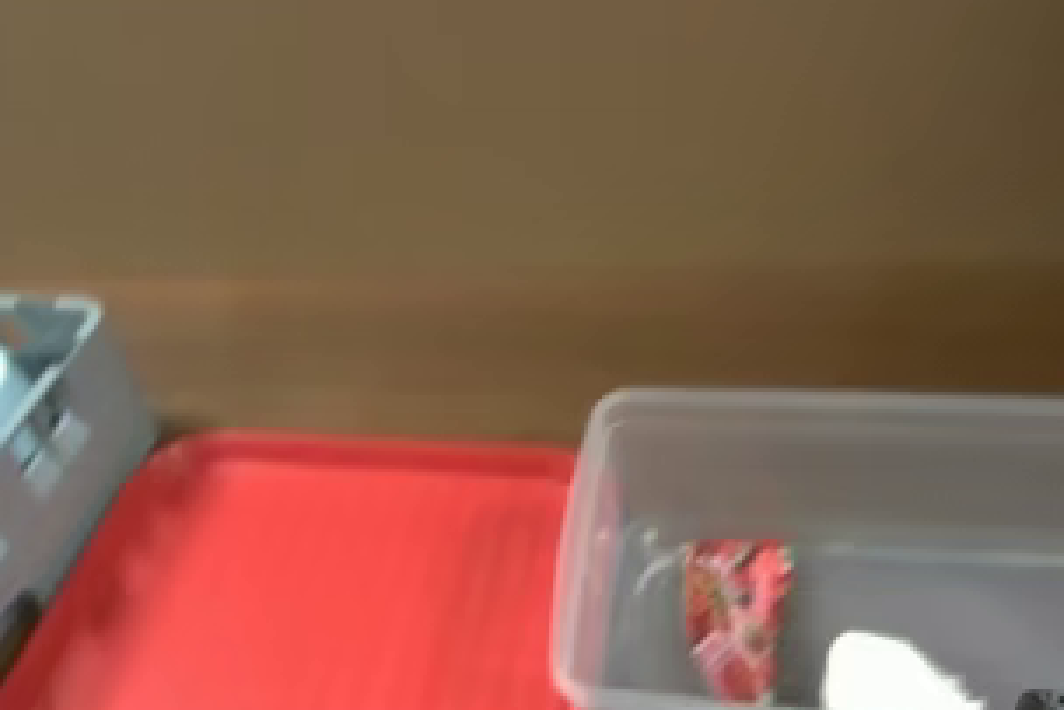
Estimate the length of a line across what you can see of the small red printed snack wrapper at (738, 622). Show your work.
Real size ≈ 4.5 cm
Edge pixels: (684, 622), (778, 622)
Size in the image = 778 - 684 = 94 px
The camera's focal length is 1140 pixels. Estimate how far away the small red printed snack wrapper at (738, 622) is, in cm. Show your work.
Depth = focal length * real size / size in the image = 1140 * 4.5 / 94 = 54.6 cm
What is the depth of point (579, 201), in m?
0.804
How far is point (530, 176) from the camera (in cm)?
80.0
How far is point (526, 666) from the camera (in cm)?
56.2
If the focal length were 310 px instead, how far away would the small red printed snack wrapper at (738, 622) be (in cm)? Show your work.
Depth = focal length * real size / size in the image = 310 * 4.5 / 94 = 14.8 cm
